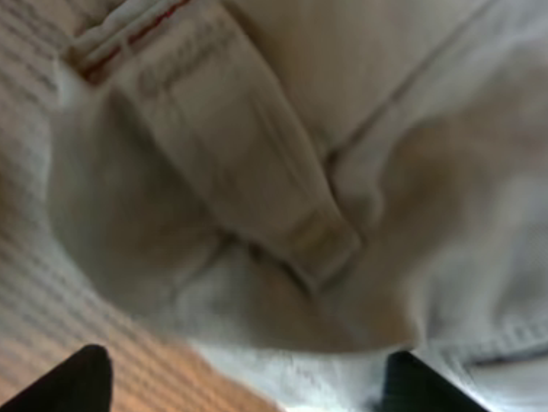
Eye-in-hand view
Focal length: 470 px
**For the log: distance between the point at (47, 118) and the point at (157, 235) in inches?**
1.5 in

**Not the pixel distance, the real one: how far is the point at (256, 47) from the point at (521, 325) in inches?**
4.2 in

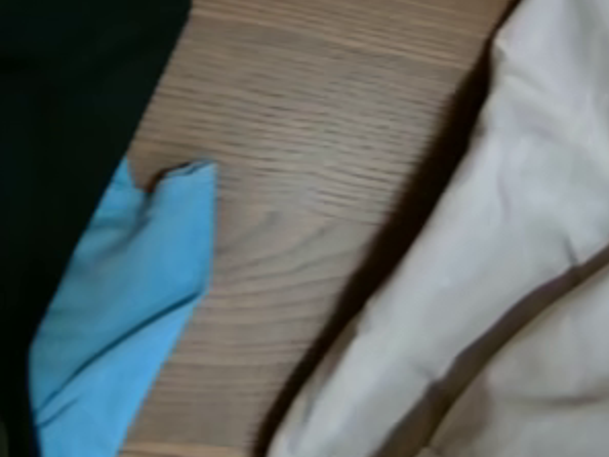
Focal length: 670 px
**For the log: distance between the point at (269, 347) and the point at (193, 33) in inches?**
6.3 in

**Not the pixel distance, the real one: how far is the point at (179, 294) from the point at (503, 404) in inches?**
6.6 in

